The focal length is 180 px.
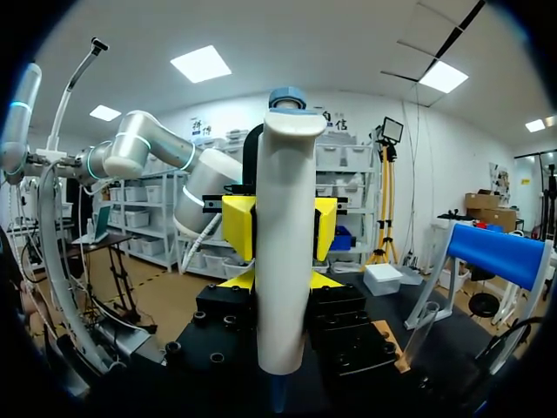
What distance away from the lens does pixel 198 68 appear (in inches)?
62.94

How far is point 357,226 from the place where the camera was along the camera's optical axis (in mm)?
2247

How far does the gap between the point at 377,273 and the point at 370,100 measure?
103.02 inches

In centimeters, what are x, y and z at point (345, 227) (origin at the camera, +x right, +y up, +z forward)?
(83.2, -31.3, 228.5)

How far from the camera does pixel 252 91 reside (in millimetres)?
2378

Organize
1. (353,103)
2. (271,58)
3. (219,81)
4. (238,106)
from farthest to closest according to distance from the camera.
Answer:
1. (238,106)
2. (353,103)
3. (219,81)
4. (271,58)

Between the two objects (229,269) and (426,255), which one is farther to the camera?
(426,255)

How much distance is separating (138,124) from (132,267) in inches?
106.83

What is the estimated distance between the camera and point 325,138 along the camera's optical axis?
2.288 meters

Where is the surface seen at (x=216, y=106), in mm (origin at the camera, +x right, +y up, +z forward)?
(-1052, 1548, 2510)

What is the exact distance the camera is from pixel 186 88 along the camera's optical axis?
80.92 inches

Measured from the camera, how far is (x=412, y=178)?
2134 mm

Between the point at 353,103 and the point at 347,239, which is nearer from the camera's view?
the point at 347,239

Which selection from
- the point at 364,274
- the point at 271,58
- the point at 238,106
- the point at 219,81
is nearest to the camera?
the point at 364,274

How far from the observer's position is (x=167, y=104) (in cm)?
236.8

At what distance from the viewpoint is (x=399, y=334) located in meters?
0.282

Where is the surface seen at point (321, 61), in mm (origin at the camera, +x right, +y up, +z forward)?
(458, 1652, 1628)

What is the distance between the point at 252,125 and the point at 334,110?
1.182m

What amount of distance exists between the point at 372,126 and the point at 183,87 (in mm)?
2790

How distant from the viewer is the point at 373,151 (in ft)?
5.645

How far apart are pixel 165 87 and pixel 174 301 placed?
2.801 meters

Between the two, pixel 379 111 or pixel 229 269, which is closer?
pixel 229 269

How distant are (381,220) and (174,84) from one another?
3142 mm
